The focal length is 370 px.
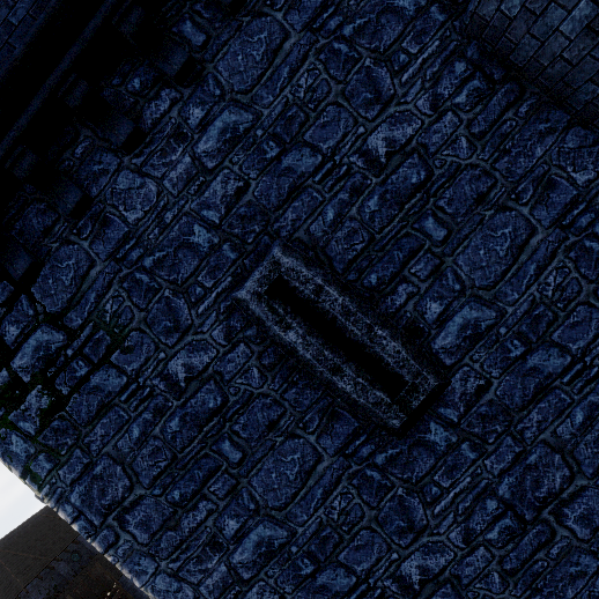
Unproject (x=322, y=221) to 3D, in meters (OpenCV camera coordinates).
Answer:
(0.25, -0.89, 4.32)

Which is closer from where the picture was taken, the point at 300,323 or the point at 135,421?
the point at 300,323

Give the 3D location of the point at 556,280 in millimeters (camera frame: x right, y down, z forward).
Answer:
(2829, -202, 4189)

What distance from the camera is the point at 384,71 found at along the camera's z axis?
4.31m

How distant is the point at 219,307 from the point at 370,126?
2703 mm

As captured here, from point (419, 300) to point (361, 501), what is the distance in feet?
7.97

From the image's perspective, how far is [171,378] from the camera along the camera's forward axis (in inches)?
172

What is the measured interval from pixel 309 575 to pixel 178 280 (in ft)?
12.6

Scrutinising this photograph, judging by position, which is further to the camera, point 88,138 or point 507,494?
point 88,138

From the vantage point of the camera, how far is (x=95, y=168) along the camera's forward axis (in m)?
4.46

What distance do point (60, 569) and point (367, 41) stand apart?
157 ft

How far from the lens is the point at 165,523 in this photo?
14.3 ft

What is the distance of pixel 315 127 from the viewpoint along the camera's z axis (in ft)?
14.2

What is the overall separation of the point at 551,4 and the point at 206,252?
4017mm

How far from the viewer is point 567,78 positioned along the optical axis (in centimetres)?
390

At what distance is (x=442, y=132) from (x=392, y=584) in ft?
17.1

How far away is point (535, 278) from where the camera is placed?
420cm

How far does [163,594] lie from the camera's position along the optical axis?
442cm

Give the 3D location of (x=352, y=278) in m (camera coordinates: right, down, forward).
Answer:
(0.60, -0.24, 4.30)

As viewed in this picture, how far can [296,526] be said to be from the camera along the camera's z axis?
428 cm
